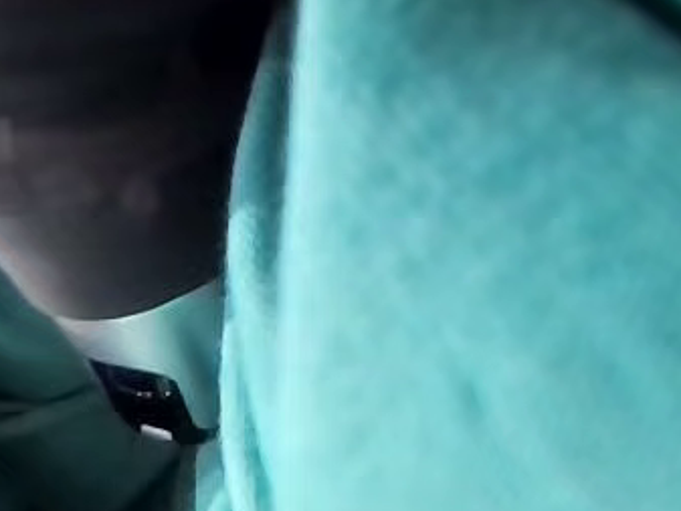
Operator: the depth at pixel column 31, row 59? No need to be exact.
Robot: 0.05 meters
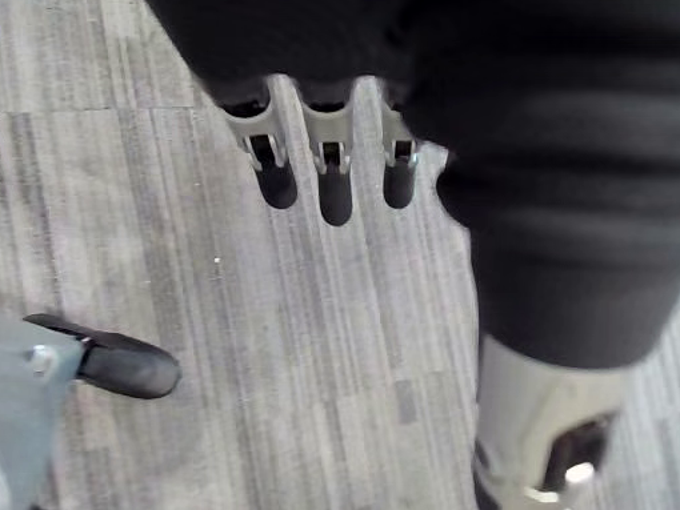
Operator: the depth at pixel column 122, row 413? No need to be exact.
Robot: 0.52 meters
